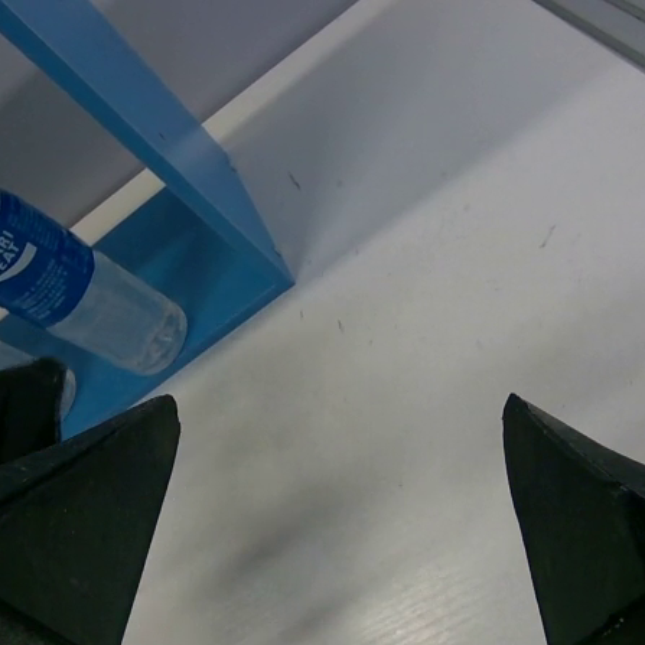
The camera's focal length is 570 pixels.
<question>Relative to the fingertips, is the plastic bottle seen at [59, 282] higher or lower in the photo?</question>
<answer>The plastic bottle seen at [59, 282] is higher in the photo.</answer>
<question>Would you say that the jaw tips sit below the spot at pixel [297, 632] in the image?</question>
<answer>No.</answer>
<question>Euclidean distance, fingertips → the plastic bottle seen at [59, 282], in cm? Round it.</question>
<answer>About 27cm straight-line.</answer>
